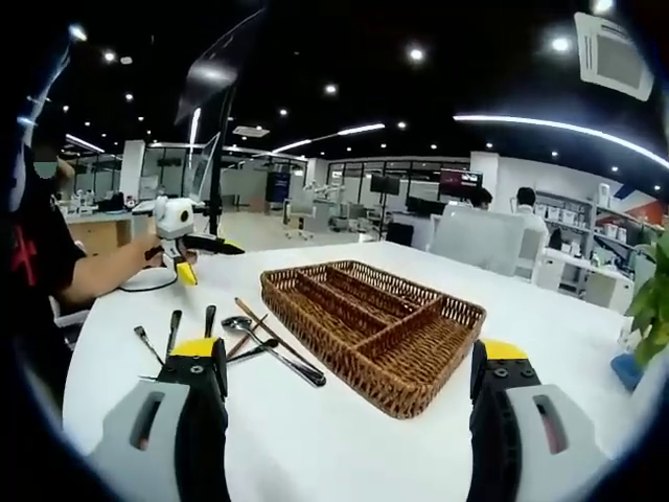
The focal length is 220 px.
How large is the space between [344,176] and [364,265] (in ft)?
18.649

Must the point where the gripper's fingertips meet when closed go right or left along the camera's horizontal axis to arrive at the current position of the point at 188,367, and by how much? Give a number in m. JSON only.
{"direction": "left", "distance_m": 0.077}

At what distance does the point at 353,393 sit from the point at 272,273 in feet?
0.917

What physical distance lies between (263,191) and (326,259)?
556.0cm

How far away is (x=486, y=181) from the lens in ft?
13.332

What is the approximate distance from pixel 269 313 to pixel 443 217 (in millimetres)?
990

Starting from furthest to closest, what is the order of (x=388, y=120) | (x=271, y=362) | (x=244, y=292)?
(x=388, y=120) → (x=244, y=292) → (x=271, y=362)

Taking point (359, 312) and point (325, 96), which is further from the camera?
point (325, 96)

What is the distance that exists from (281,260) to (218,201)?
414 millimetres

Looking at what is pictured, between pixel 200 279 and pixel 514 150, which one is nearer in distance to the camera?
pixel 200 279

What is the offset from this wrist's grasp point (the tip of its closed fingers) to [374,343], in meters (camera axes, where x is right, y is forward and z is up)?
(0.024, 0.122, -0.068)

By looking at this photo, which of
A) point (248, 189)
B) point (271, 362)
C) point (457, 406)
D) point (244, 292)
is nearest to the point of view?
point (457, 406)

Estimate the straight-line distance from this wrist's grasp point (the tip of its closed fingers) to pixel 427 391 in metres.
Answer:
0.110

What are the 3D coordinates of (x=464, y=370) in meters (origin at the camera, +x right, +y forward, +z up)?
(0.169, 0.242, -0.181)

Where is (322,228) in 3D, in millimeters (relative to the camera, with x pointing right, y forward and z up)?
(-543, 5164, 347)

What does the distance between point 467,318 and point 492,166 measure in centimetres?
505.7

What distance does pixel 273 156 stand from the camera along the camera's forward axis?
5.427 m

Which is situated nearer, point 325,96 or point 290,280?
point 290,280

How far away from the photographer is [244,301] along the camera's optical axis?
0.376 meters

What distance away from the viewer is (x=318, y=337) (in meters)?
0.259

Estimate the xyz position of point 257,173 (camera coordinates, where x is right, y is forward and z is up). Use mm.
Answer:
(-2389, 5457, 1906)

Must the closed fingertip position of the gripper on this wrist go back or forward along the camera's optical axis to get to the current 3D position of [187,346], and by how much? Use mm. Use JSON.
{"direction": "back", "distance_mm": 50}

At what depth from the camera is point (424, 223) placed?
4.171 metres

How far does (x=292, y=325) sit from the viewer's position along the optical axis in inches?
12.10

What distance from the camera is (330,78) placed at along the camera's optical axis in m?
2.814

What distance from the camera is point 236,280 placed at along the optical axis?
46.0 cm

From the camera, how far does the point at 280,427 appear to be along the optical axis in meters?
0.147
